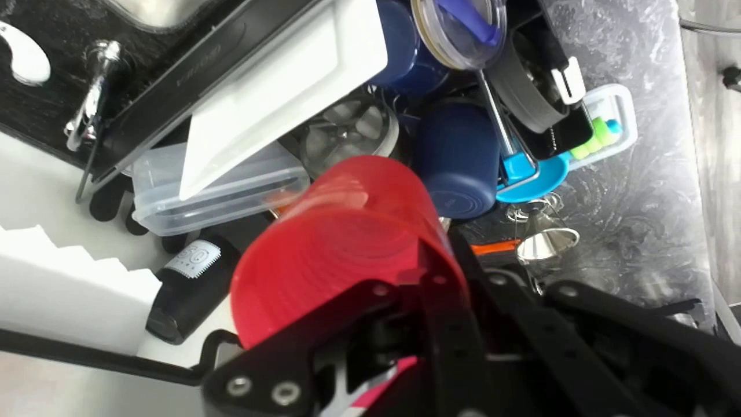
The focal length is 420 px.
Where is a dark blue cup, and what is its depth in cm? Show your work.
Pixel: (456, 143)
Edges: (450, 217), (462, 103)
Size in the image = √((462 - 450)² + (217 - 103)²) = 115 px
Real size ≈ 12.0 cm
Depth = focal length · real size / size in the image = 420 · 12.0 / 115 = 43.8 cm
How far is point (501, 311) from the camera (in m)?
0.109
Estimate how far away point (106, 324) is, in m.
0.315
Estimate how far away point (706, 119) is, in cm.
192.4
